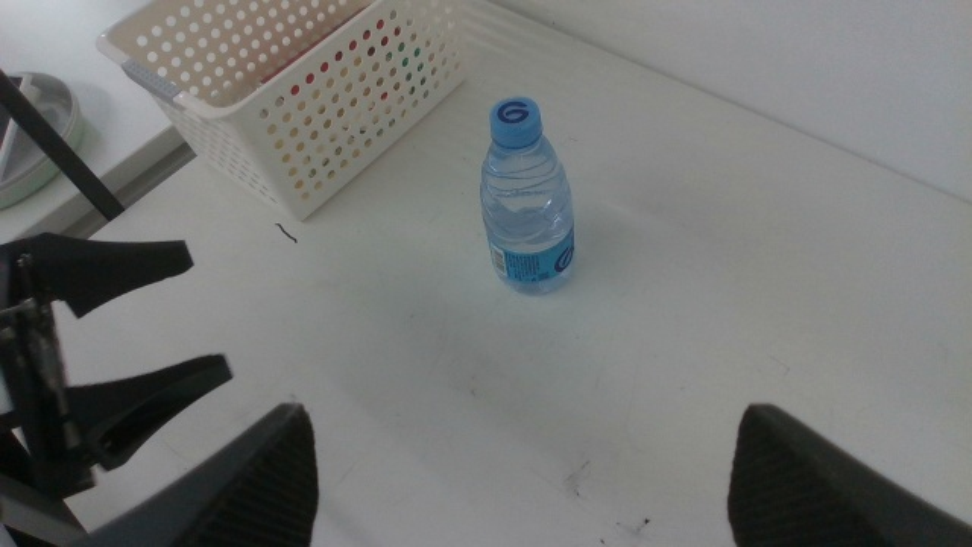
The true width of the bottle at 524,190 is 6 cm.
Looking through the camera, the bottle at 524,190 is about 44 cm away.
